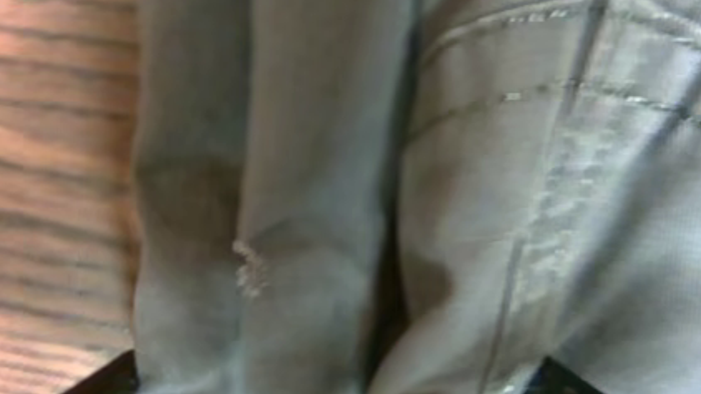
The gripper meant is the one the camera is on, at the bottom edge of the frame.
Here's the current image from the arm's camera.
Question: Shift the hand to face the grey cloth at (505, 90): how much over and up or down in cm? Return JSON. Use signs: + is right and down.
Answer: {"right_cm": 2.4, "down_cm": -5.1}

